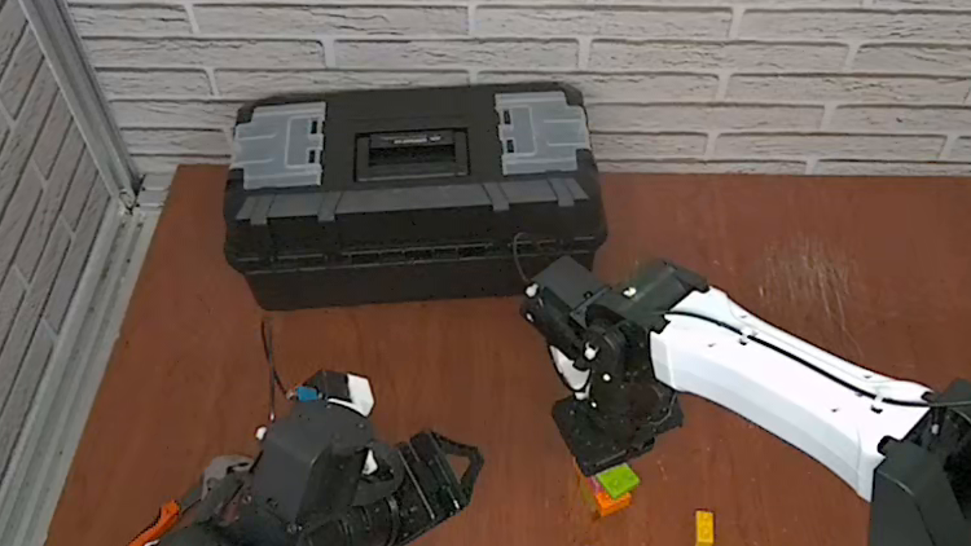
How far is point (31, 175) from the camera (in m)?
1.045
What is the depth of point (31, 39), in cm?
104.4
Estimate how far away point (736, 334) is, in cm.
61.6
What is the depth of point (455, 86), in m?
1.143
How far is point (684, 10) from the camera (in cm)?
106.8
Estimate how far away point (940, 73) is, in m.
1.138
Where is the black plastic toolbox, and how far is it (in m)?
(484, 192), 0.986 m
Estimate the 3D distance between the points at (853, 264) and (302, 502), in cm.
80.7
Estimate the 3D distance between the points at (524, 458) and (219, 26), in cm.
60.7
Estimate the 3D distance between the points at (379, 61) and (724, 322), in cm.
65.0
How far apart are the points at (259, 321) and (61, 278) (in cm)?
24.8
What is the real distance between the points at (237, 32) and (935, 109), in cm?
85.7
